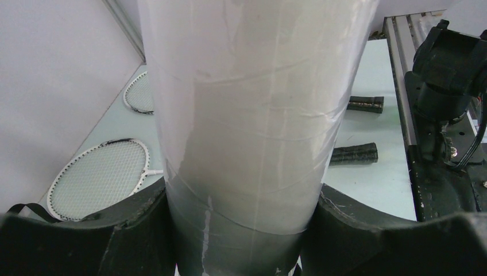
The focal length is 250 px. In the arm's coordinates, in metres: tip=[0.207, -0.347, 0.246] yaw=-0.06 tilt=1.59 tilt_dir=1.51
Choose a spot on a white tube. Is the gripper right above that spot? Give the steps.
White tube: pixel (252, 60)
Where the gripper would land: (292, 263)
Offset right in the image ≈ 0.030 m, after correcting for the viewing angle (in raw pixels, the point is left of the landing spot)
Offset up in the image ≈ -0.039 m, after correcting for the viewing angle (in raw pixels, the point is above the landing spot)
Image right, in the arm's axes = (cos(yaw), sin(yaw)) = (cos(-0.06), sin(-0.06)) = (0.998, -0.060)
Image up, in the arm's axes = (-sin(yaw), cos(yaw)) = (0.060, 0.998)
Move = offset right * image right + offset up * image up = 0.030 * (0.998, -0.060) + (-0.039) * (0.060, 0.998) = (0.028, -0.041) m
New position = tip + move = (0.207, -0.347) + (0.028, -0.041) = (0.235, -0.388) m
Length of the move = sqrt(0.028^2 + (-0.041)^2) = 0.050 m
Lined up (within 0.02 m)? 0.050 >= 0.02, so no
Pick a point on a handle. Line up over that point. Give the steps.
Handle: pixel (360, 103)
Where the gripper would land: (292, 263)
Offset right in the image ≈ 0.155 m
Offset up in the image ≈ 0.246 m
Image right, in the arm's axes = (cos(yaw), sin(yaw)) = (cos(-0.06), sin(-0.06)) = (0.998, -0.060)
Image up, in the arm's axes = (-sin(yaw), cos(yaw)) = (0.060, 0.998)
Move = offset right * image right + offset up * image up = 0.155 * (0.998, -0.060) + 0.246 * (0.060, 0.998) = (0.169, 0.236) m
New position = tip + move = (0.207, -0.347) + (0.169, 0.236) = (0.376, -0.111) m
Length of the move = sqrt(0.169^2 + 0.236^2) = 0.290 m
Lined up before the move (within 0.02 m)? 0.290 >= 0.02, so no
